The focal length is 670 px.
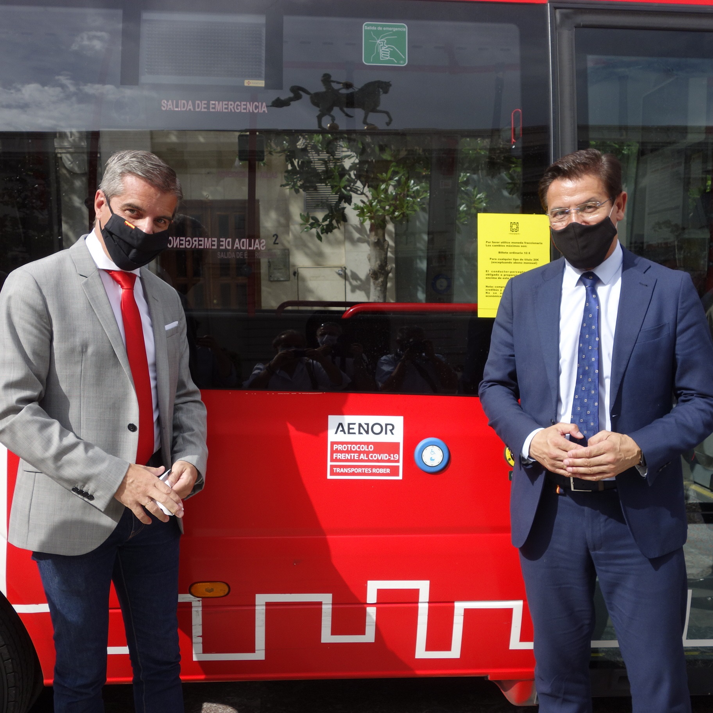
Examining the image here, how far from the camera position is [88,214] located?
7.54 feet

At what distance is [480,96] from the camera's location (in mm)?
2348

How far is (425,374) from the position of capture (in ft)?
7.78

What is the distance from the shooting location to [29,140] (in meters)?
2.27

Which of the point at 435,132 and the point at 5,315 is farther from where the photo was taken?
the point at 435,132

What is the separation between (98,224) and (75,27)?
795mm

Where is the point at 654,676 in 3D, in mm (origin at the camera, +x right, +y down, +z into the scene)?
(843, 903, 1891)

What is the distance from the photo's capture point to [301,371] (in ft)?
7.72

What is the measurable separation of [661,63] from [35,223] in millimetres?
2254

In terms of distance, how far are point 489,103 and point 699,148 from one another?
78 cm

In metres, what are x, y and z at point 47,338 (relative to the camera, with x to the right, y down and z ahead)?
(-0.84, -0.05, 1.81)

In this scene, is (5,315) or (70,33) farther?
(70,33)

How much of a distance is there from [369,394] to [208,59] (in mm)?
1270

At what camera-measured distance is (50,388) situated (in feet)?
6.06

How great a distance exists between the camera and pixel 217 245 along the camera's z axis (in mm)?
2312

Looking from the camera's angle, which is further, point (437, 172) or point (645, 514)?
point (437, 172)

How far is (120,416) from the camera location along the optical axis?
1901 mm

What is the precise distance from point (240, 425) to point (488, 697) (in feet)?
5.56

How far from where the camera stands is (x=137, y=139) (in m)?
2.28

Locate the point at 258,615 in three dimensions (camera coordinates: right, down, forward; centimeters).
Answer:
(-35, 91, 236)

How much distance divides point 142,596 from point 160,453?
44cm
